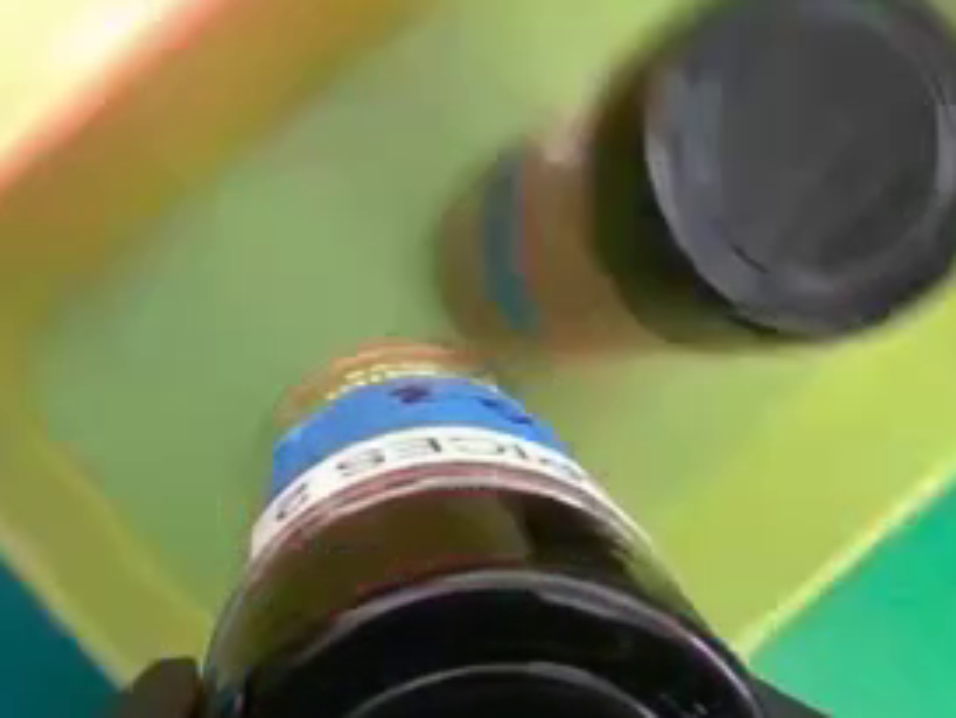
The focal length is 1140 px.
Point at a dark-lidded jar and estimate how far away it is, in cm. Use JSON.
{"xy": [737, 211], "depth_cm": 12.5}
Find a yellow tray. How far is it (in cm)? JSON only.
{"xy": [92, 330], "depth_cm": 22.3}
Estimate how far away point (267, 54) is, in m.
0.20
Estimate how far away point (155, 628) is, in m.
0.21
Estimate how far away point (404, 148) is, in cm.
22.5
